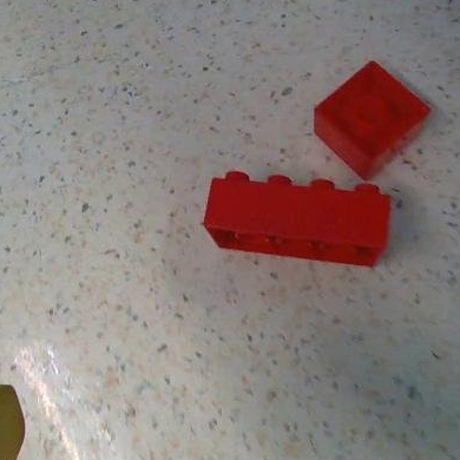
1. To tow the square red brick seen at (370, 117) over to the long red brick seen at (296, 217), which way should the robot drag it, right or left?
Left.
2. Counting items across the picture from one side, which side, right or left, should you count from for the long red brick seen at (296, 217) to be counted before the square red brick seen at (370, 117)?
Left.
